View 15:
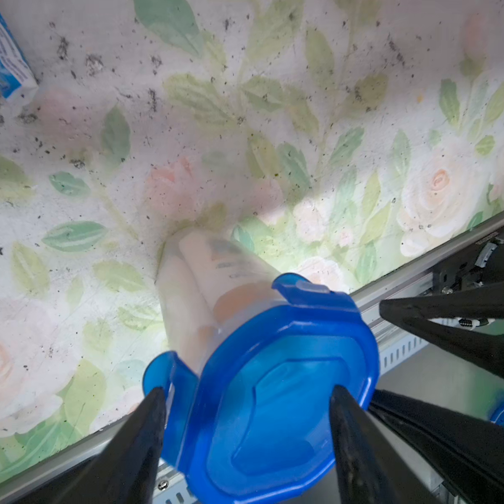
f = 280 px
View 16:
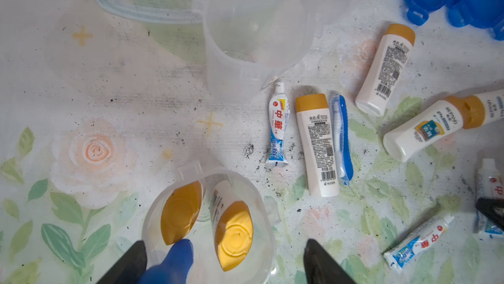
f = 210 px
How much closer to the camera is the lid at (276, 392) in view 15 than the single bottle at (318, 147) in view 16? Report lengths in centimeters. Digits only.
14.4
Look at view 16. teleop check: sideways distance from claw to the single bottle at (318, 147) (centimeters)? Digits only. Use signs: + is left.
-10.8
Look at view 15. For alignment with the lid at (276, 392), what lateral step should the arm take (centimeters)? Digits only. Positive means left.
-0.9
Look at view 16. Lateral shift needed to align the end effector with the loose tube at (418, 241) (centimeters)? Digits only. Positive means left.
-24.6
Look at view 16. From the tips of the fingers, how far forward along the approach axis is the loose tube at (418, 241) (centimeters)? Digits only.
12.1
